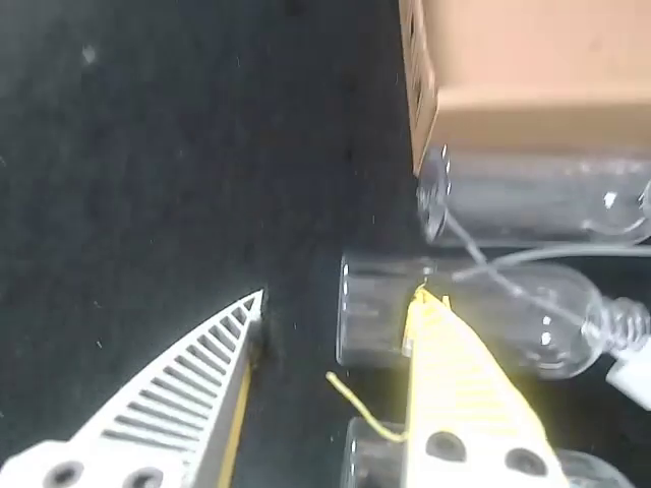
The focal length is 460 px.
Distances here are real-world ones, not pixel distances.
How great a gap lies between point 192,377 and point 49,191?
198 millimetres

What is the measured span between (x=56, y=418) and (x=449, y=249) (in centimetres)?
18.7

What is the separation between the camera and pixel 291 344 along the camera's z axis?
203 millimetres

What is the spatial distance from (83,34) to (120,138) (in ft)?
0.31

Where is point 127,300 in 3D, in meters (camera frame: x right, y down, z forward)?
(-0.087, 0.029, 0.218)

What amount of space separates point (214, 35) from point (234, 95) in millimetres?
53

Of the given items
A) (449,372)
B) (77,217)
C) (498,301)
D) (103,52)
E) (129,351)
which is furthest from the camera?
(103,52)

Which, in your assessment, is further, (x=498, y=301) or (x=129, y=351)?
(x=129, y=351)

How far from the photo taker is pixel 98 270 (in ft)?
0.74

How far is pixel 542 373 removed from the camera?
0.579 ft

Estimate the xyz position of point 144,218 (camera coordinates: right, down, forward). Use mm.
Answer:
(-86, -10, 237)

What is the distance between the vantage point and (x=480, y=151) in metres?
0.20

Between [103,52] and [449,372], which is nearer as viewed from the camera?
[449,372]

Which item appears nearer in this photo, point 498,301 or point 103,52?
point 498,301

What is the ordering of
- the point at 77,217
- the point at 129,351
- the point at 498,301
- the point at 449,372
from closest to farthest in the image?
the point at 449,372, the point at 498,301, the point at 129,351, the point at 77,217

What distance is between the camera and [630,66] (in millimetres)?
254

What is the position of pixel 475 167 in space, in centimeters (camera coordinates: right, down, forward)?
(6.7, -2.9, 19.2)

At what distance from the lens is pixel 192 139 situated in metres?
0.26

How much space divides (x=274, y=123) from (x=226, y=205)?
5.6 centimetres

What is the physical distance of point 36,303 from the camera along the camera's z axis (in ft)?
0.73

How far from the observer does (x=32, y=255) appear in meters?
0.23

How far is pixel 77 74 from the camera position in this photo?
0.936 ft

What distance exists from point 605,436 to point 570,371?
0.03m
